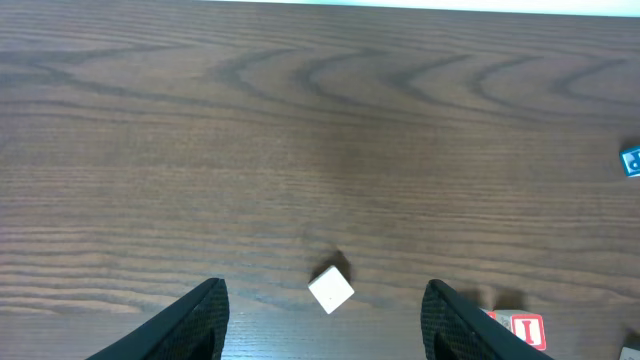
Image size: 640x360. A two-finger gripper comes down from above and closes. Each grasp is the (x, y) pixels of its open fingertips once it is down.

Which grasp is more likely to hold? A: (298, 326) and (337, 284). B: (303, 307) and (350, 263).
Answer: B

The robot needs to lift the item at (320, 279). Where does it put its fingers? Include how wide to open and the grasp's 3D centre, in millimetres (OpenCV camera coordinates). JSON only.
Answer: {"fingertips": [[308, 305], [349, 269]], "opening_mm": 52, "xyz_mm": [6, 103, 313]}

